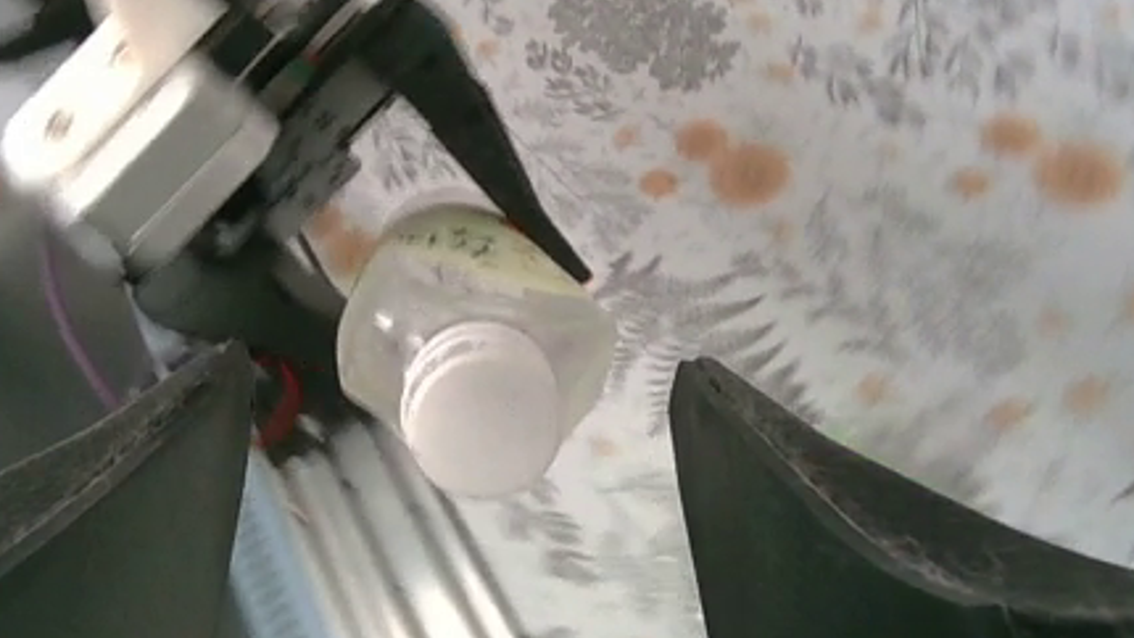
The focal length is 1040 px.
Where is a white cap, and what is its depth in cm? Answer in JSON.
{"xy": [481, 391], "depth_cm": 19.2}
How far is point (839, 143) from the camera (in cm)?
61.2
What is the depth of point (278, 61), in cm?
25.8
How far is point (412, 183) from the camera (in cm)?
72.0
